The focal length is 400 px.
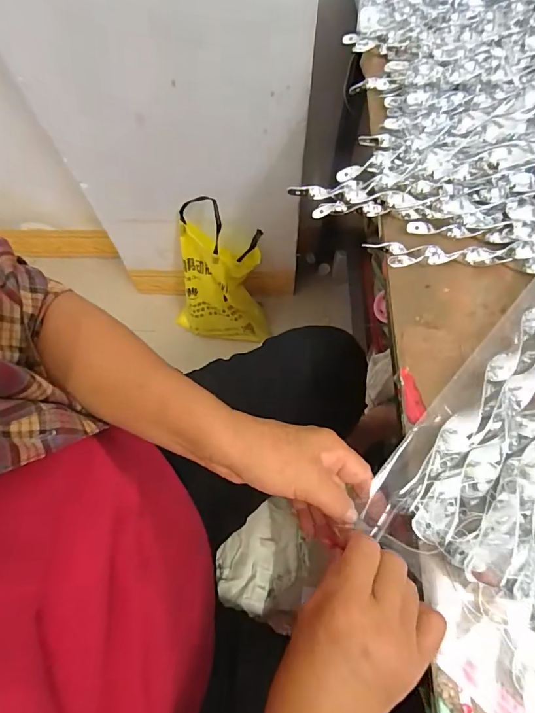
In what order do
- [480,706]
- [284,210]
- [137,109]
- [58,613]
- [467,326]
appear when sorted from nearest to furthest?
[58,613] < [480,706] < [467,326] < [137,109] < [284,210]

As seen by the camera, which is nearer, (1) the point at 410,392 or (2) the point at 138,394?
(2) the point at 138,394

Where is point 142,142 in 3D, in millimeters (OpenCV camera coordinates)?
(-226, -386, 726)

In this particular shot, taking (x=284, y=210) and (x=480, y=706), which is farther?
(x=284, y=210)

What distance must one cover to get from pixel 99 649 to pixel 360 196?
38.6 cm

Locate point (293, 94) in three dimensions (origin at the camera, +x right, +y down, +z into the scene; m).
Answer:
(0.040, -0.403, 0.619)

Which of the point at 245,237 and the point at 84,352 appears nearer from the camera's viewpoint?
the point at 84,352

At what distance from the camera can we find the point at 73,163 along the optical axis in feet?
2.501

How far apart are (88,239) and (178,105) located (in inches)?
25.05

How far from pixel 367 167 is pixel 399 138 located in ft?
0.149

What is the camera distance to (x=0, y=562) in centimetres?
20.5

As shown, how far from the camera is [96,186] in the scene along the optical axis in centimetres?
81.9

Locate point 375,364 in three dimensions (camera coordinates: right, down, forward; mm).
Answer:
(241, 17, 901)

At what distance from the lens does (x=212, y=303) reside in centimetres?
103.9

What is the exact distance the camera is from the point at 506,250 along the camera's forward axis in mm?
363

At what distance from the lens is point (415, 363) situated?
35.0 centimetres

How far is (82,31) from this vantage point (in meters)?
0.546

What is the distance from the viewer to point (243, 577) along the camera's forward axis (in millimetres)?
476

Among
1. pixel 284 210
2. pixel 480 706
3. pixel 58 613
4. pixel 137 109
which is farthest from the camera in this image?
pixel 284 210

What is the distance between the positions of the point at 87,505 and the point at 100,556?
0.033 m

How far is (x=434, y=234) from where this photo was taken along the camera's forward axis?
38.9 centimetres

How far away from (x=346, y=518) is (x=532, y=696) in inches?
6.28

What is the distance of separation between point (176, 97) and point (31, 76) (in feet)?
0.717
